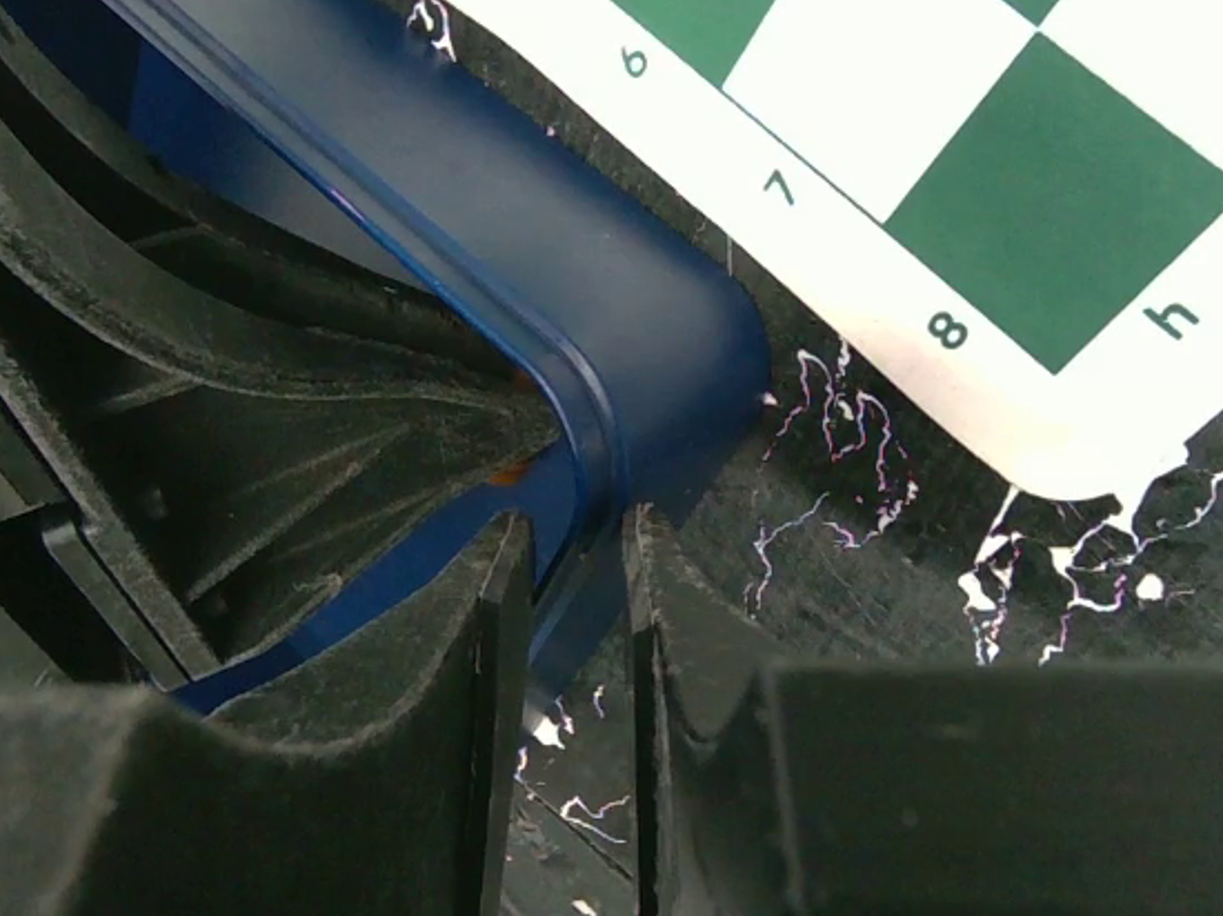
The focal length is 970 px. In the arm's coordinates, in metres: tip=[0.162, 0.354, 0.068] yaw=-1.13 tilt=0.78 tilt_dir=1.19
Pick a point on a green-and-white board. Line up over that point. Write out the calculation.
Green-and-white board: at (1077, 112)
Going straight down, the gripper lands at: (573, 530)
Error right in the picture ≈ 0.056 m
Error up in the picture ≈ 0.062 m
Picture right, in the arm's axes = (cos(yaw), sin(yaw)) = (cos(-1.13), sin(-1.13)) = (0.427, -0.904)
Picture up, in the arm's axes = (-sin(yaw), cos(yaw)) = (0.904, 0.427)
Move = error right × picture right + error up × picture up = 0.056 × (0.427, -0.904) + 0.062 × (0.904, 0.427) = (0.080, -0.024) m
Target = tip + move = (0.162, 0.354) + (0.080, -0.024) = (0.242, 0.330) m
Distance to move = √(0.080² + (-0.024)²) = 0.084 m
Lined up to begin with (within 0.02 m)? 0.084 ≥ 0.02, so no
